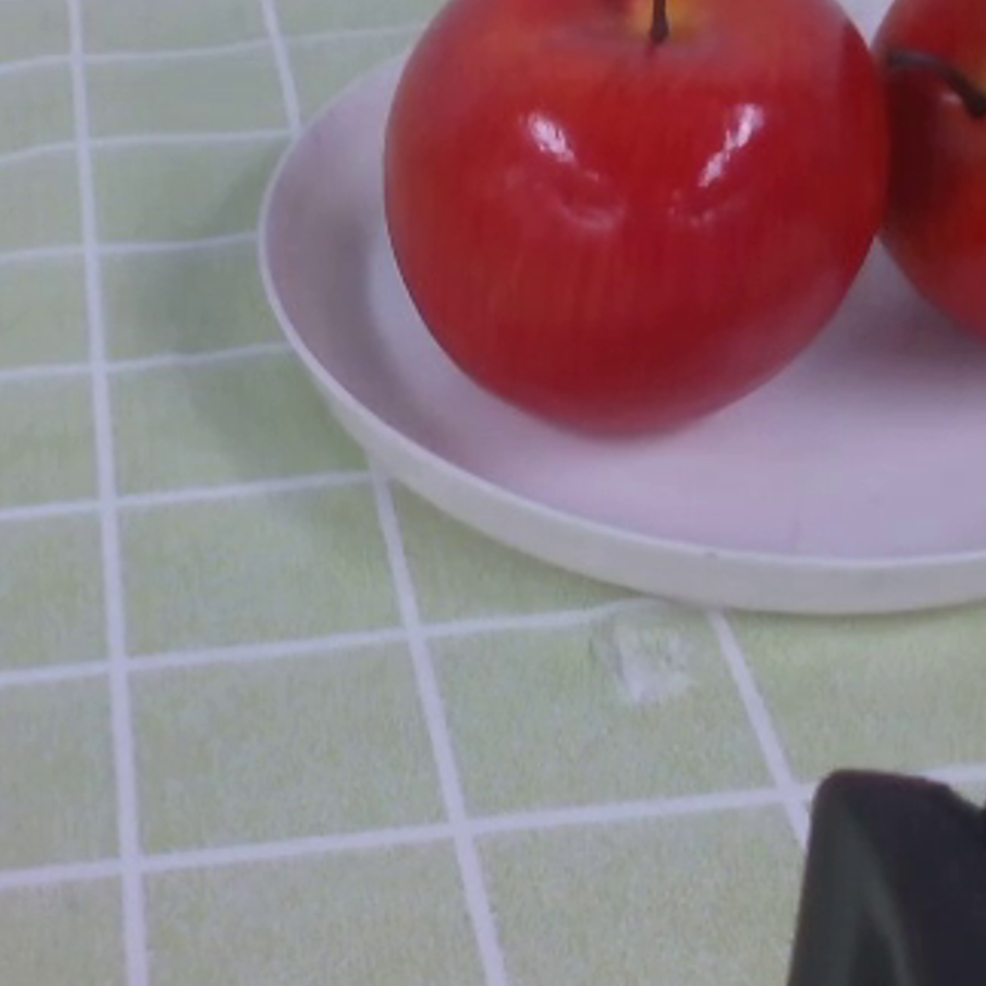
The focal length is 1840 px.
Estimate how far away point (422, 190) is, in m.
0.294
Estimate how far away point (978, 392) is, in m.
0.325
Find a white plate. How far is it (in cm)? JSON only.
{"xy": [810, 511], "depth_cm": 30.6}
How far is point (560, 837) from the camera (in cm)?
26.1
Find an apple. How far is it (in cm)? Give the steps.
Location: (639, 172)
Opposite edges: (419, 41), (838, 303)
Size in pixels = sqrt((838 - 419)**2 + (303 - 41)**2) = 494 px
True size ~ 8.0 cm
Distance = focal length * true size / size in pixels = 1840 * 8.0 / 494 = 29.8 cm
